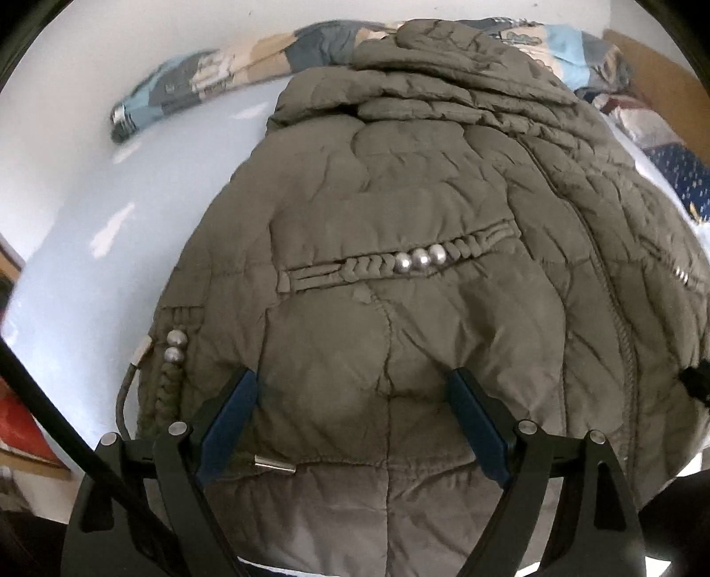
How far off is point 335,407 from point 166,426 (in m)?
0.080

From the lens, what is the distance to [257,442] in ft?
0.316

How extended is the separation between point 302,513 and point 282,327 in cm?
7.9

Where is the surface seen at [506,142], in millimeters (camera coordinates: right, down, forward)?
(136, -136, 186)

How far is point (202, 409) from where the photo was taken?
75mm

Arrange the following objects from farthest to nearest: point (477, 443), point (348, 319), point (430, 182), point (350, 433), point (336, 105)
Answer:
1. point (336, 105)
2. point (430, 182)
3. point (348, 319)
4. point (350, 433)
5. point (477, 443)

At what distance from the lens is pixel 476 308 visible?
0.374 feet

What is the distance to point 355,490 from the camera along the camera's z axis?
83 mm

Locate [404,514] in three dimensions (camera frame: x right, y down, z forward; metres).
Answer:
(0.019, 0.081, 0.077)

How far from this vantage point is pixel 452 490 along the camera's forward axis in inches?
3.11

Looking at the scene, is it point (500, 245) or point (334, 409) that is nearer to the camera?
point (334, 409)

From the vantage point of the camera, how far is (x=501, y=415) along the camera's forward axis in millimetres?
72

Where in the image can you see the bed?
[89,249]

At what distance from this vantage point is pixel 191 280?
5.10 inches

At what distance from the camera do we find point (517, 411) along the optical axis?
9.0 cm

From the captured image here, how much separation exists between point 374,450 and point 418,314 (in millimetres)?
60

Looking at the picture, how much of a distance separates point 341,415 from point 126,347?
7.09 inches

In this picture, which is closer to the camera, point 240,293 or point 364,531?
point 364,531
